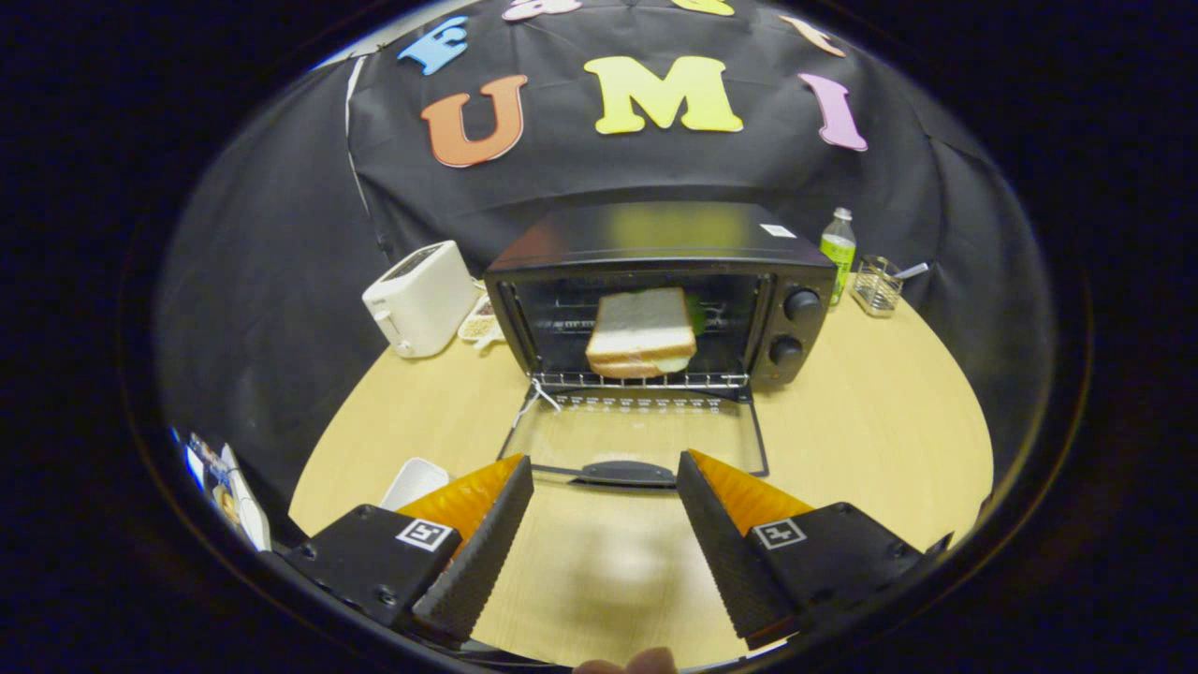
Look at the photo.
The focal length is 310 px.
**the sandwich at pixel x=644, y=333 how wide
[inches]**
4.0 in

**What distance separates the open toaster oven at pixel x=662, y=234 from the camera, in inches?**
10.7 in

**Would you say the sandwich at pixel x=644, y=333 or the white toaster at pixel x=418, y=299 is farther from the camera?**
the white toaster

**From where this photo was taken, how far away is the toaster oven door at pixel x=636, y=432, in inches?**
12.5 in

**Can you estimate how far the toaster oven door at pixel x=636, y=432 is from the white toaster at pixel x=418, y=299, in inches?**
15.3 in

